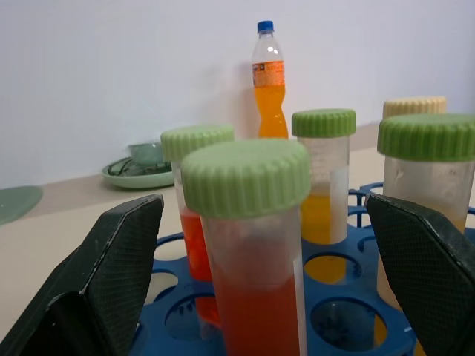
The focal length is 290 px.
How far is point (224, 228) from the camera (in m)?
0.081
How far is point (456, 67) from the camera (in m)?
0.869
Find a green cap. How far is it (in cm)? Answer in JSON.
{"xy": [251, 178], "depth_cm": 7.2}
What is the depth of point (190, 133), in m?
0.128
